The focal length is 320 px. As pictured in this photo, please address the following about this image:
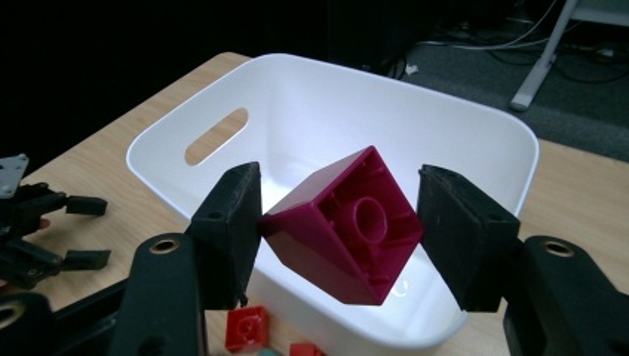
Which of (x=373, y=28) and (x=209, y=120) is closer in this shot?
(x=209, y=120)

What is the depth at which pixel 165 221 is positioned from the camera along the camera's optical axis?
38.5cm

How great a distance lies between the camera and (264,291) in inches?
8.40

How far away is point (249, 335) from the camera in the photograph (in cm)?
26.6

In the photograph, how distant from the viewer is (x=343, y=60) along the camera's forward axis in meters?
1.73

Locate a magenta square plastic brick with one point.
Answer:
[341, 223]

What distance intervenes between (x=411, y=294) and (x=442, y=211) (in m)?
0.23

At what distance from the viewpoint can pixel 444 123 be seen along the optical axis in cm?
25.5

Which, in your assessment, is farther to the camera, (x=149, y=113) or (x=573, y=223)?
(x=149, y=113)

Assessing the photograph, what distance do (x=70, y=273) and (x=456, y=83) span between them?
1.69 metres

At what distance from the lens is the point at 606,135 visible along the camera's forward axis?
1268 millimetres

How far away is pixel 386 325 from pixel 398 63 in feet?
5.71

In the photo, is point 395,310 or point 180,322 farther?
point 395,310

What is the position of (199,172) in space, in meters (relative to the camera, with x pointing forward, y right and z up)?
(0.314, -0.111, 0.005)

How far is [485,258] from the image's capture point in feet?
0.23

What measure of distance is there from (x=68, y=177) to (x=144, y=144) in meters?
0.30

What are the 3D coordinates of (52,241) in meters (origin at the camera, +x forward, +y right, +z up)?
(0.386, -0.315, -0.077)

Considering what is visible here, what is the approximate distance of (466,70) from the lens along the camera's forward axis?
1667 mm
